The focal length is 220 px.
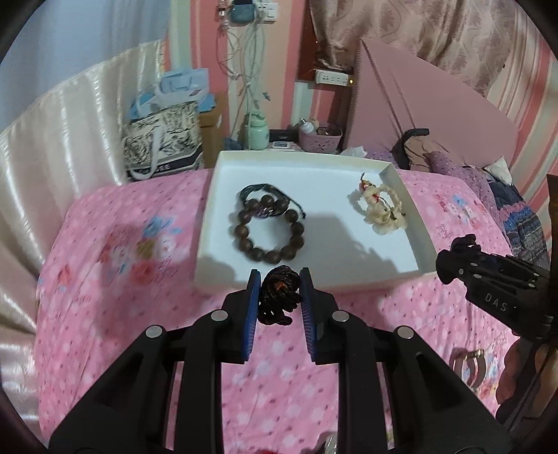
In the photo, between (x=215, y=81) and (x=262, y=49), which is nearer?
(x=262, y=49)

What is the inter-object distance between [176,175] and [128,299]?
233 mm

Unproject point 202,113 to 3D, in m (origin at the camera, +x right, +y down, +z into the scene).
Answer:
(-0.248, -0.356, 0.611)

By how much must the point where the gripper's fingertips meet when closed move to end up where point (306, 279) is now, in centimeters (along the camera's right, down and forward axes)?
(1.4, -0.6, -2.4)

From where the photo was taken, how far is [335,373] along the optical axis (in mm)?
188

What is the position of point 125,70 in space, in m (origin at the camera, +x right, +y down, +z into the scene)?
(-0.409, -0.405, 0.350)

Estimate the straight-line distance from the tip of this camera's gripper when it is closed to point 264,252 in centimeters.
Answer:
13.2

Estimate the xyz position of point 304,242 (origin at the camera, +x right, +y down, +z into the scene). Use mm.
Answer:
(35, 26, 290)

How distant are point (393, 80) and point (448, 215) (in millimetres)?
730

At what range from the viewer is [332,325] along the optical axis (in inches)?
2.78

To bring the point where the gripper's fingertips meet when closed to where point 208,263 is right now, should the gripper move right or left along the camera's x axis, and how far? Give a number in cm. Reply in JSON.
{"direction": "left", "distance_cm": 8.7}

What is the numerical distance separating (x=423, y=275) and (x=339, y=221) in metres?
0.150

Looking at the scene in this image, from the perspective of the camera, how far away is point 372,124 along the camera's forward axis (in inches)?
32.90

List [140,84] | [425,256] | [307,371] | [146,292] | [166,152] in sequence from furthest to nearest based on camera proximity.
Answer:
[140,84] > [166,152] > [425,256] > [146,292] > [307,371]

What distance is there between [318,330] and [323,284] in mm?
174

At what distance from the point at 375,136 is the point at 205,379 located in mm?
1058

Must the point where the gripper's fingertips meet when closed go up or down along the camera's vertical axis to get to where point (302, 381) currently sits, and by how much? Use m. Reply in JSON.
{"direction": "down", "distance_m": 0.133}

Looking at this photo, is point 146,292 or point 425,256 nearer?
point 146,292

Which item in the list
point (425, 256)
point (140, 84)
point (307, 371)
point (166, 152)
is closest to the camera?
point (307, 371)

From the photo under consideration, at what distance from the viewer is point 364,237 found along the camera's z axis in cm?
30.3

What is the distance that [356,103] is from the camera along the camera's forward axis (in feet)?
2.507

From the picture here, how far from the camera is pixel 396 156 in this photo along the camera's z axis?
915 mm

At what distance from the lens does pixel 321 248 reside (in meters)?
0.287

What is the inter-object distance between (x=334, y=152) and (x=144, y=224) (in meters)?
0.895

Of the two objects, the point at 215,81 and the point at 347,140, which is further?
the point at 347,140

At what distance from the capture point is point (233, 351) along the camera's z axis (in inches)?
2.39

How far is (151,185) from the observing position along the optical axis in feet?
1.099
